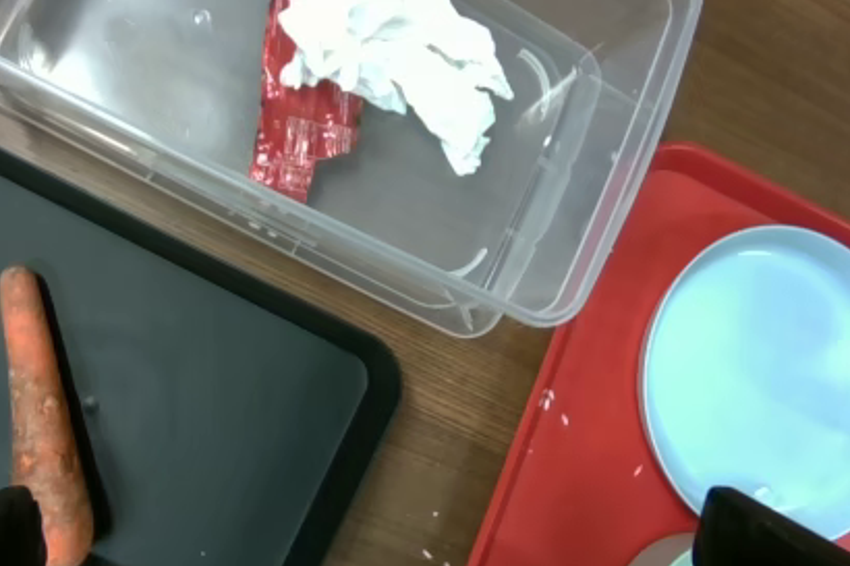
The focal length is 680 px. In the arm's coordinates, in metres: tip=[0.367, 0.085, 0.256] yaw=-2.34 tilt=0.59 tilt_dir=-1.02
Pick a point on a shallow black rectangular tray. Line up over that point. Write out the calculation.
Shallow black rectangular tray: pixel (237, 392)
Going straight down, the gripper lands at: (289, 401)
Error right in the image: about -0.028 m
Error up in the image: about 0.004 m
Image right, in the arm's axes = (cos(yaw), sin(yaw)) = (cos(-2.34), sin(-2.34)) = (-0.696, -0.718)
Image up, in the arm's axes = (-sin(yaw), cos(yaw)) = (0.718, -0.696)
Move = error right * image right + error up * image up = -0.028 * (-0.696, -0.718) + 0.004 * (0.718, -0.696) = (0.022, 0.017) m
New position = tip + move = (0.367, 0.085) + (0.022, 0.017) = (0.389, 0.102) m
Length of the move = sqrt(0.022^2 + 0.017^2) = 0.028 m
Lined up before moving (within 0.02 m)? 0.028 >= 0.02, so no
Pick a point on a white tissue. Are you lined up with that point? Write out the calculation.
White tissue: pixel (380, 32)
Going straight down, the gripper lands at: (289, 401)
Error right in the image: about 0.038 m
Error up in the image: about 0.187 m
Image right, in the arm's axes = (cos(yaw), sin(yaw)) = (cos(-2.34), sin(-2.34)) = (-0.696, -0.718)
Image up, in the arm's axes = (-sin(yaw), cos(yaw)) = (0.718, -0.696)
Move = error right * image right + error up * image up = 0.038 * (-0.696, -0.718) + 0.187 * (0.718, -0.696) = (0.108, -0.157) m
New position = tip + move = (0.367, 0.085) + (0.108, -0.157) = (0.475, -0.072) m
Length of the move = sqrt(0.108^2 + (-0.157)^2) = 0.191 m
Lined up (within 0.02 m)? 0.191 >= 0.02, so no
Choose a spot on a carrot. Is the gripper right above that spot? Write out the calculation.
Carrot: pixel (48, 467)
Going straight down, the gripper lands at: (289, 401)
Error right in the image: about -0.111 m
Error up in the image: about -0.029 m
Image right, in the arm's axes = (cos(yaw), sin(yaw)) = (cos(-2.34), sin(-2.34)) = (-0.696, -0.718)
Image up, in the arm's axes = (-sin(yaw), cos(yaw)) = (0.718, -0.696)
Move = error right * image right + error up * image up = -0.111 * (-0.696, -0.718) + (-0.029) * (0.718, -0.696) = (0.056, 0.100) m
New position = tip + move = (0.367, 0.085) + (0.056, 0.100) = (0.423, 0.185) m
Length of the move = sqrt(0.056^2 + 0.100^2) = 0.115 m
Lined up (within 0.02 m)? 0.115 >= 0.02, so no
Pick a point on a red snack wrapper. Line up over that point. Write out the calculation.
Red snack wrapper: pixel (312, 115)
Going straight down, the gripper lands at: (289, 401)
Error right in the image: about 0.006 m
Error up in the image: about 0.148 m
Image right, in the arm's axes = (cos(yaw), sin(yaw)) = (cos(-2.34), sin(-2.34)) = (-0.696, -0.718)
Image up, in the arm's axes = (-sin(yaw), cos(yaw)) = (0.718, -0.696)
Move = error right * image right + error up * image up = 0.006 * (-0.696, -0.718) + 0.148 * (0.718, -0.696) = (0.102, -0.107) m
New position = tip + move = (0.367, 0.085) + (0.102, -0.107) = (0.469, -0.022) m
Length of the move = sqrt(0.102^2 + (-0.107)^2) = 0.148 m
Lined up before moving (within 0.02 m)? 0.148 >= 0.02, so no
